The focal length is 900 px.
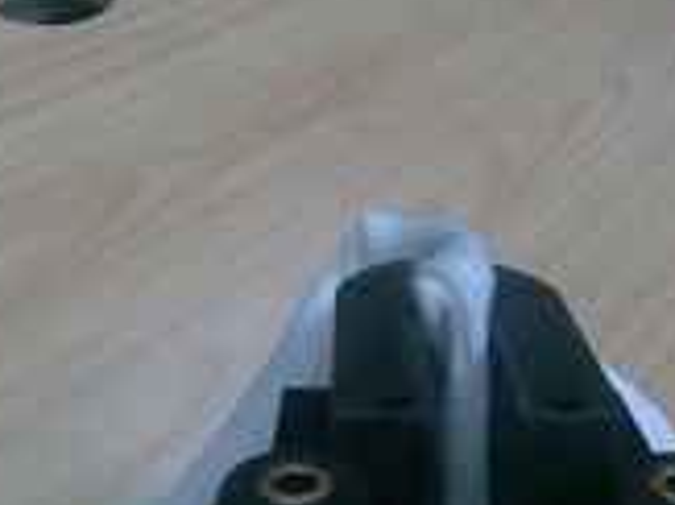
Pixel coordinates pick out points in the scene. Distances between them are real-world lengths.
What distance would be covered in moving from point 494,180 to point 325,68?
0.247 feet

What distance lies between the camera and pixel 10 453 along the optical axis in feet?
0.66

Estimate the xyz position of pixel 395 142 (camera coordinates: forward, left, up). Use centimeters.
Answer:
(29.9, -1.9, 3.6)

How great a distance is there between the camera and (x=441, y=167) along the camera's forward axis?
0.29 meters

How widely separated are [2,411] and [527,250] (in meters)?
0.15

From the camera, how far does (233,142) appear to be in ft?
0.94

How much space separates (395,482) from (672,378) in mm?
191

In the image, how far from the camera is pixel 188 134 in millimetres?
285

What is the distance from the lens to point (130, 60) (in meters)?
0.31

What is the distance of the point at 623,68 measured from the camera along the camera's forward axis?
1.161 feet

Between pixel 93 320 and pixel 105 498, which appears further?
pixel 93 320

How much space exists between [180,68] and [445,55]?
0.328 ft

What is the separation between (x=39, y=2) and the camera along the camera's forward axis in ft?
1.14

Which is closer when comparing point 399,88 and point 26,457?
point 26,457

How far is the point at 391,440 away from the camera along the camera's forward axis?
0.249ft

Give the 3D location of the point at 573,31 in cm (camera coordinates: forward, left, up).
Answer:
(36.8, -9.7, 9.1)

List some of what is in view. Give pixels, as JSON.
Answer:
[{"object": "white cloth", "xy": [449, 275]}]

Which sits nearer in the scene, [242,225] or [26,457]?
[26,457]
